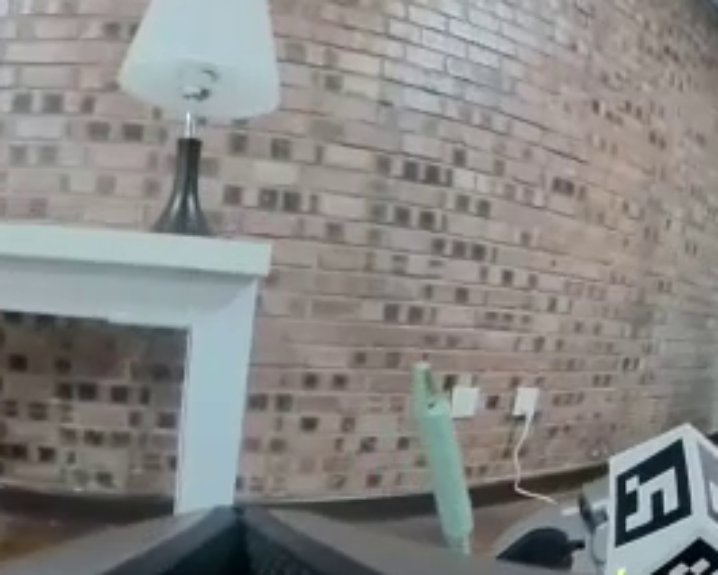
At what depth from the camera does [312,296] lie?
995 mm

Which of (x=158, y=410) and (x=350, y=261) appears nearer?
(x=158, y=410)

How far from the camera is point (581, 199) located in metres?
1.34

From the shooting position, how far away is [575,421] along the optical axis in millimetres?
1473

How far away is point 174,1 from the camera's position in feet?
1.33

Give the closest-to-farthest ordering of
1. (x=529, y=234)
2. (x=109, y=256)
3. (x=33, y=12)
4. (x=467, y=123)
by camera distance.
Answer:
1. (x=109, y=256)
2. (x=33, y=12)
3. (x=467, y=123)
4. (x=529, y=234)

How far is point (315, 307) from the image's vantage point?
39.40 inches

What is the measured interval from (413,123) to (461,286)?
17.87 inches

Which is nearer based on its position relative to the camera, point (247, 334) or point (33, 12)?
point (247, 334)

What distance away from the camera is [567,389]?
4.671 ft

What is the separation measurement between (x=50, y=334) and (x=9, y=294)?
643 mm

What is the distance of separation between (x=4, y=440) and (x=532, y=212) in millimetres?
1594

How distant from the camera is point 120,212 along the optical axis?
0.79 m

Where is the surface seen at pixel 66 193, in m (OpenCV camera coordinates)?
(-0.627, -0.220, 0.731)

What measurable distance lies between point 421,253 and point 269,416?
0.58 metres

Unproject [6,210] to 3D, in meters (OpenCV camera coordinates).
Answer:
(-0.760, -0.188, 0.673)

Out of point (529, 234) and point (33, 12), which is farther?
point (529, 234)

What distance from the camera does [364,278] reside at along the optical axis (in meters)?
1.05

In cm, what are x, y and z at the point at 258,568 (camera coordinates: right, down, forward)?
(-2.2, 7.3, 9.0)

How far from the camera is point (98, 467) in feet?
2.66

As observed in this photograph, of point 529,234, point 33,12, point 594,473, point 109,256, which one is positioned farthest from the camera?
point 594,473

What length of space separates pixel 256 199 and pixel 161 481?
751 millimetres

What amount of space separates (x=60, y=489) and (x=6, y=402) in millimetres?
272
